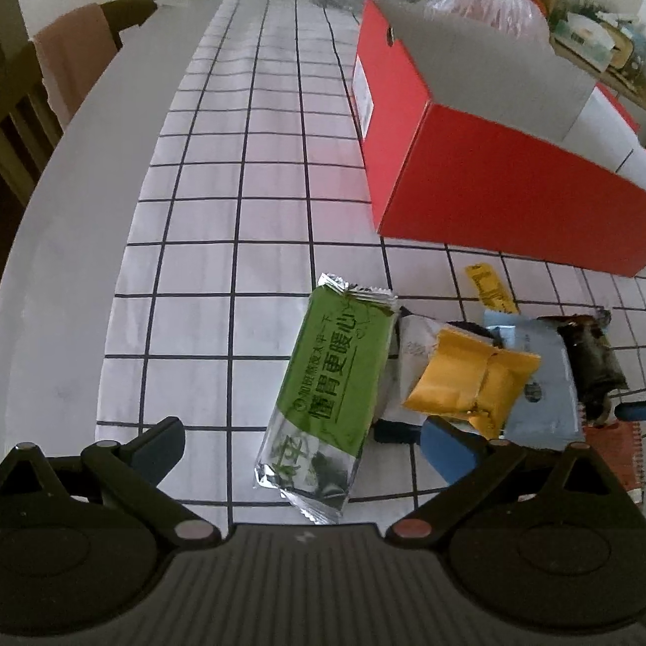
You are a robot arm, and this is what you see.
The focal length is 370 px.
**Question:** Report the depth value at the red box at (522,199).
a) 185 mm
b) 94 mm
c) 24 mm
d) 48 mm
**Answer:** a

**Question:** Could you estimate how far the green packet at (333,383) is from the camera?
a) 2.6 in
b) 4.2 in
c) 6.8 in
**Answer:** c

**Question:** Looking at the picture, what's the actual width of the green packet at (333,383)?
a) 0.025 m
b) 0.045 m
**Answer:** b

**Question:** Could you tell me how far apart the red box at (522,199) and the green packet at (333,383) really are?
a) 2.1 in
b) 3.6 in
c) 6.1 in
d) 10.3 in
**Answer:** c

